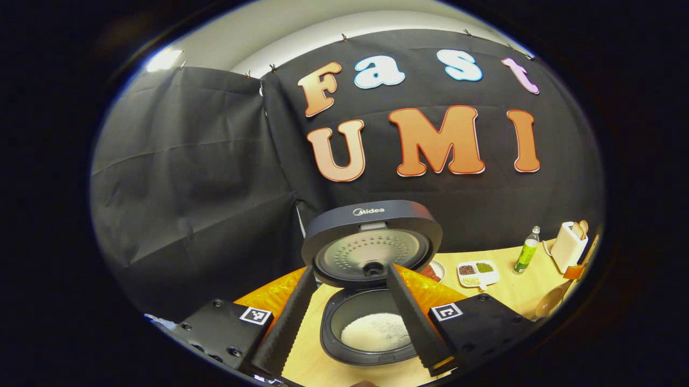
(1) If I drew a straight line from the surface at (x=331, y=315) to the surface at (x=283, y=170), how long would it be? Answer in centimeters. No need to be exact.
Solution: Looks like 95 cm.
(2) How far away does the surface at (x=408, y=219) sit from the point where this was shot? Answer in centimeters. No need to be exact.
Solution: Roughly 19 cm from the viewpoint.
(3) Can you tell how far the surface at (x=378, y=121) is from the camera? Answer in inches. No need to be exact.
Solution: Its depth is about 26 in.
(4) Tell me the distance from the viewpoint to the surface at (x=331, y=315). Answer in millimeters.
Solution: Somewhere near 269 mm.
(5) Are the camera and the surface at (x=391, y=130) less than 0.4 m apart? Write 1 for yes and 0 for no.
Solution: 0
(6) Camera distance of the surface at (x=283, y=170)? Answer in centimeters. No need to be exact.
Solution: Close to 101 cm.
